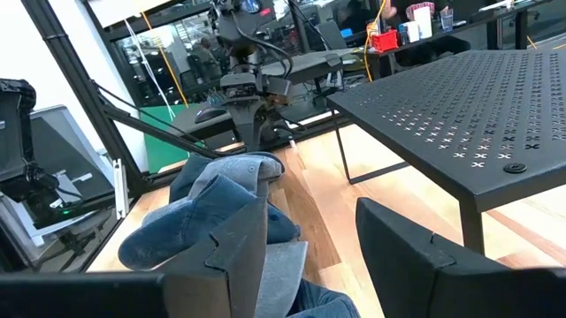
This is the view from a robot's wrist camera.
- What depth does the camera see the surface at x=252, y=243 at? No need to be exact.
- Around 0.08 m
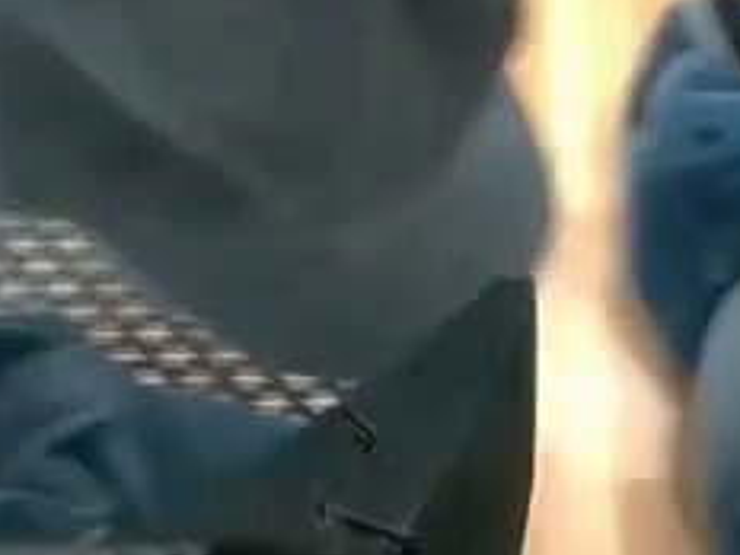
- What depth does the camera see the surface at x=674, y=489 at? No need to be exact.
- Around 0.47 m
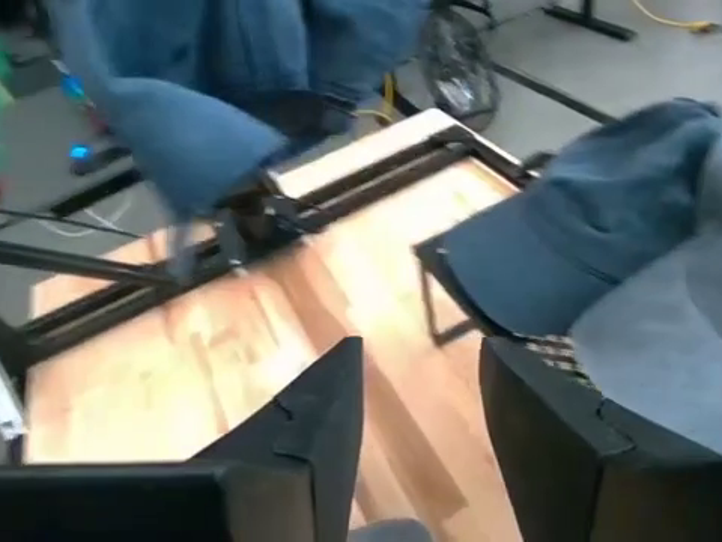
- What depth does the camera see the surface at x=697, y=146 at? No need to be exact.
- Around 0.34 m
